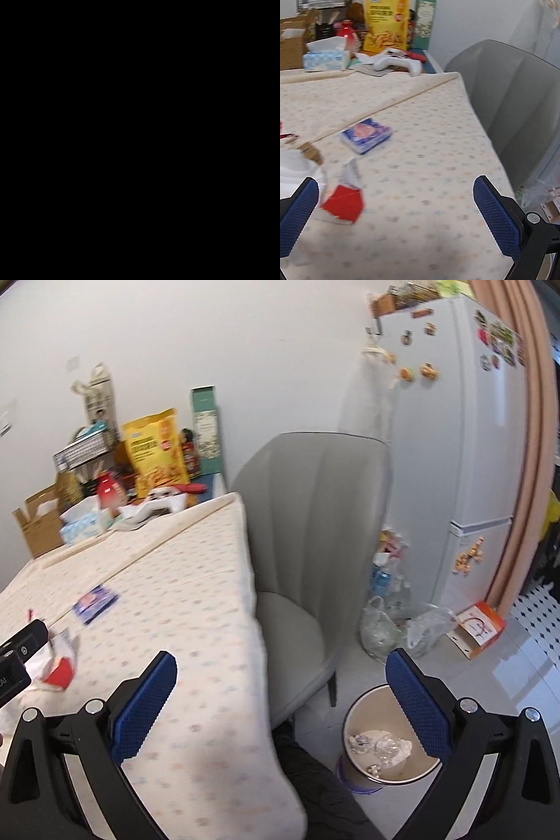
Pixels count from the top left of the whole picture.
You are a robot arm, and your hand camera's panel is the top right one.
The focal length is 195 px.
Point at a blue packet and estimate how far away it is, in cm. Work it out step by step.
Pixel: (366, 135)
Opposite edges: (347, 145), (383, 125)
Size in pixels = sqrt((383 - 347)^2 + (145 - 125)^2) = 41 px
Physical size ≈ 6.9 cm
Depth = focal length * physical size / size in pixels = 195 * 6.9 / 41 = 32.8 cm
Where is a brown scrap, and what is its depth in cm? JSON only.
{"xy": [311, 152], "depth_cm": 25.5}
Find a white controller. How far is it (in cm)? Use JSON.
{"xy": [413, 65], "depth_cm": 57.7}
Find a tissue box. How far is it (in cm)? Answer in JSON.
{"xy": [325, 59], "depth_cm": 54.4}
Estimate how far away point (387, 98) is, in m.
0.428
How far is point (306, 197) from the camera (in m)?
0.091
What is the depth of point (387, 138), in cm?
33.6
